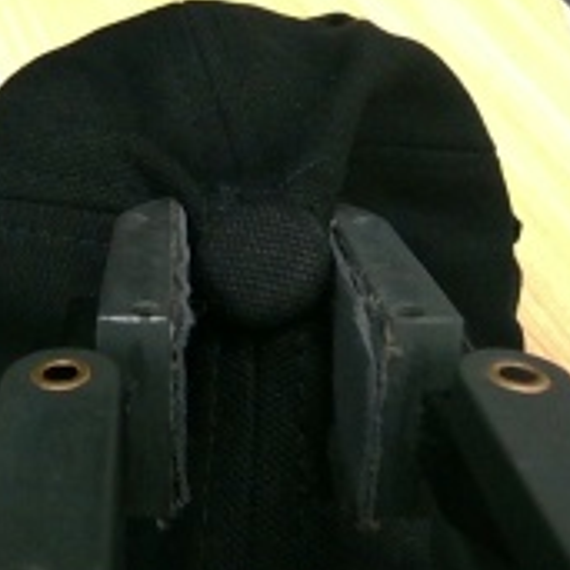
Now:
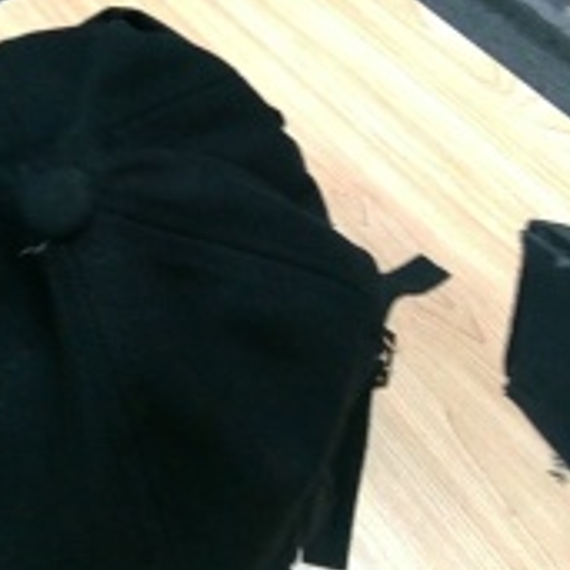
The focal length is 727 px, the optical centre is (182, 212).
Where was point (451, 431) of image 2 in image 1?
hidden
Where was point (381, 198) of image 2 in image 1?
hidden
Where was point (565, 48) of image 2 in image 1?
out of view
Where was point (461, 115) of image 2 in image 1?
out of view
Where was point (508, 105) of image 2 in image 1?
out of view
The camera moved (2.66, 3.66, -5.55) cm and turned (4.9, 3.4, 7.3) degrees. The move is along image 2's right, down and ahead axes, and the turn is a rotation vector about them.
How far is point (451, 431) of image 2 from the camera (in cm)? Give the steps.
Match in image 1: hidden, so can't triangulate
Depth: about 39.7 cm
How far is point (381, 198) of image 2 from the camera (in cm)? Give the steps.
Match in image 1: hidden, so can't triangulate
Depth: about 47.8 cm
